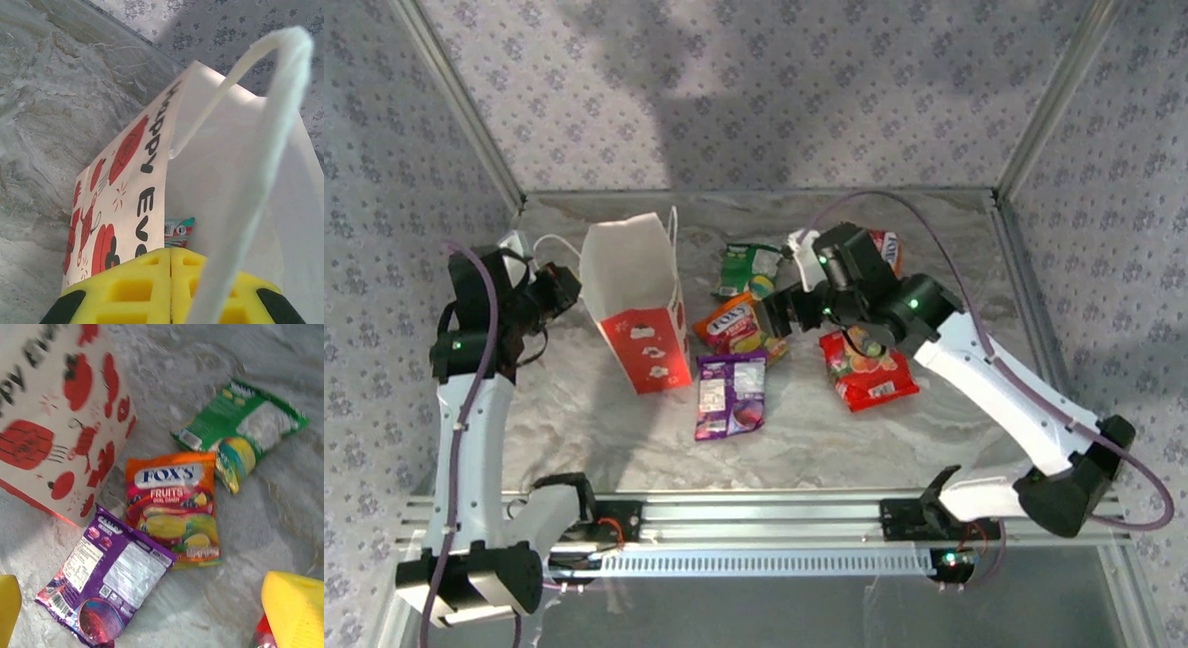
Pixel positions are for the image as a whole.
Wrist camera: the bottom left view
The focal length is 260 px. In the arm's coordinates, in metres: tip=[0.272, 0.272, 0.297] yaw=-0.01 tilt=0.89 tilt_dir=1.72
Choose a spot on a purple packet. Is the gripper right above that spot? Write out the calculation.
Purple packet: at (104, 580)
Spot straight below the gripper: (182, 601)
Error right in the picture ≈ -0.093 m
Error up in the picture ≈ 0.025 m
Picture right, in the arm's axes = (cos(yaw), sin(yaw)) = (cos(-0.01), sin(-0.01)) = (1.000, -0.010)
Picture up, in the arm's axes = (-sin(yaw), cos(yaw)) = (0.010, 1.000)
Move = error right · picture right + error up · picture up = -0.093 · (1.000, -0.010) + 0.025 · (0.010, 1.000) = (-0.093, 0.026) m
Target = tip + move = (0.272, 0.272) + (-0.093, 0.026) = (0.179, 0.298) m
Length of the move = √((-0.093)² + 0.026²) = 0.097 m
Lined up (within 0.02 m)? 0.097 ≥ 0.02, so no
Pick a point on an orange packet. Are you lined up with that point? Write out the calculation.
Orange packet: at (175, 503)
Spot straight below the gripper: (182, 601)
Error right in the picture ≈ 0.002 m
Error up in the picture ≈ 0.122 m
Picture right, in the arm's axes = (cos(yaw), sin(yaw)) = (cos(-0.01), sin(-0.01)) = (1.000, -0.010)
Picture up, in the arm's axes = (-sin(yaw), cos(yaw)) = (0.010, 1.000)
Move = error right · picture right + error up · picture up = 0.002 · (1.000, -0.010) + 0.122 · (0.010, 1.000) = (0.003, 0.122) m
Target = tip + move = (0.272, 0.272) + (0.003, 0.122) = (0.275, 0.394) m
Length of the move = √(0.003² + 0.122²) = 0.122 m
Lined up (within 0.02 m)? 0.122 ≥ 0.02, so no
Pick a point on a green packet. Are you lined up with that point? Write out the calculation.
Green packet: at (239, 425)
Spot straight below the gripper: (182, 601)
Error right in the picture ≈ 0.100 m
Error up in the picture ≈ 0.223 m
Picture right, in the arm's axes = (cos(yaw), sin(yaw)) = (cos(-0.01), sin(-0.01)) = (1.000, -0.010)
Picture up, in the arm's axes = (-sin(yaw), cos(yaw)) = (0.010, 1.000)
Move = error right · picture right + error up · picture up = 0.100 · (1.000, -0.010) + 0.223 · (0.010, 1.000) = (0.102, 0.222) m
Target = tip + move = (0.272, 0.272) + (0.102, 0.222) = (0.374, 0.494) m
Length of the move = √(0.102² + 0.222²) = 0.244 m
Lined up (within 0.02 m)? 0.244 ≥ 0.02, so no
